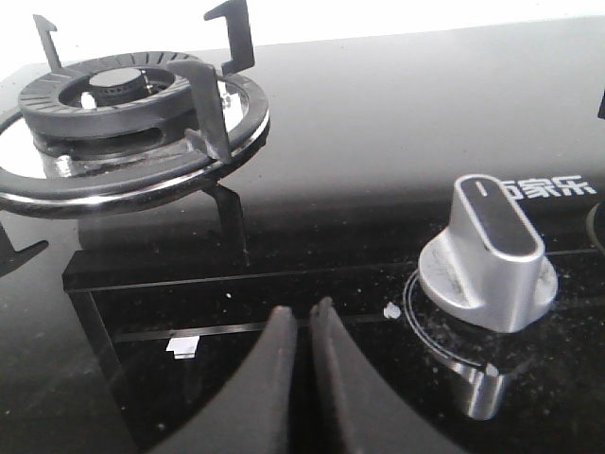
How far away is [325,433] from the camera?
7.9 centimetres

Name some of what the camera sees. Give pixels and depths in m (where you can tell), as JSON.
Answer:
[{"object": "black glass hob", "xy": [378, 189]}, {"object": "empty burner ring", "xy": [124, 124]}, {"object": "silver control knob", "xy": [489, 258], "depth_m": 0.133}]

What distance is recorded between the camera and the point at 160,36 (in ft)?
1.776

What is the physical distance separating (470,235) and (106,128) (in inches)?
8.99

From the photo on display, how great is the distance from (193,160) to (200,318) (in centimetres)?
10.9

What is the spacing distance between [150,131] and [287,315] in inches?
8.83

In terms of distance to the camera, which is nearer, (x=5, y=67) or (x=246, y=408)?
(x=246, y=408)

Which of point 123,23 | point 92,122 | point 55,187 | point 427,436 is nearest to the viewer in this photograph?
point 427,436

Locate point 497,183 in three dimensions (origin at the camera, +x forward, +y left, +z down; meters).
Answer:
(0.157, -0.065, -0.008)

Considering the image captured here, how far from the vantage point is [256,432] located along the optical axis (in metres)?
0.065

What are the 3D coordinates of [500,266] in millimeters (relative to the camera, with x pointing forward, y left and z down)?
(131, -55, 16)

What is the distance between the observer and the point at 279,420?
68 mm

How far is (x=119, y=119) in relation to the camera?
0.284m

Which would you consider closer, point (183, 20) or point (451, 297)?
point (451, 297)

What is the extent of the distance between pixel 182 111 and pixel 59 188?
0.296 ft

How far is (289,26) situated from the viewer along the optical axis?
1.830ft

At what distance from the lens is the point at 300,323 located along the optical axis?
16.7cm

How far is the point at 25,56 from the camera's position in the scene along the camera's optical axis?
0.548 metres
